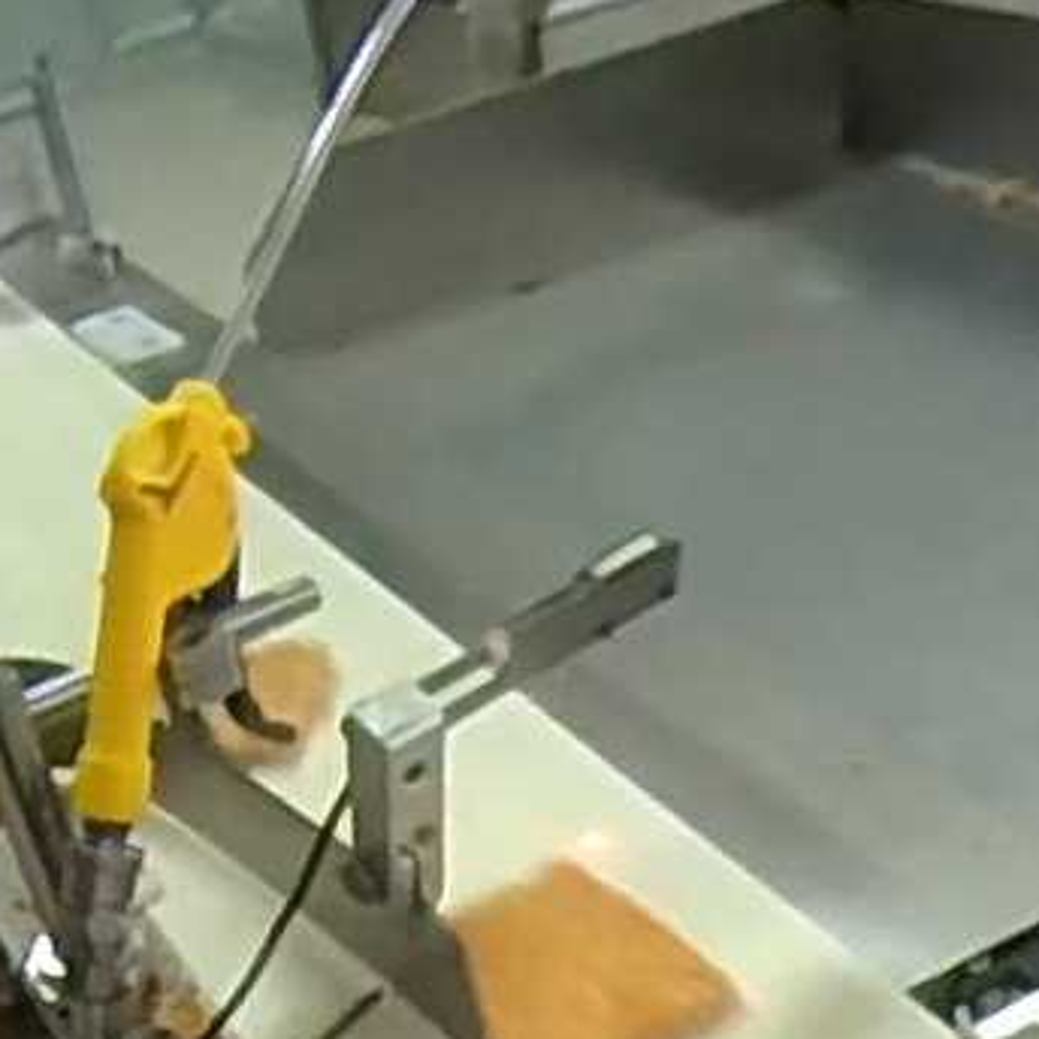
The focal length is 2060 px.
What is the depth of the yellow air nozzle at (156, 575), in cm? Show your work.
Edge pixels: (185, 380), (137, 822)
Real size ≈ 13.6 cm
Size in pixels = √((185 - 137)² + (822 - 380)²) = 445 px
Distance = focal length · real size / size in pixels = 2060 · 13.6 / 445 = 63.0 cm
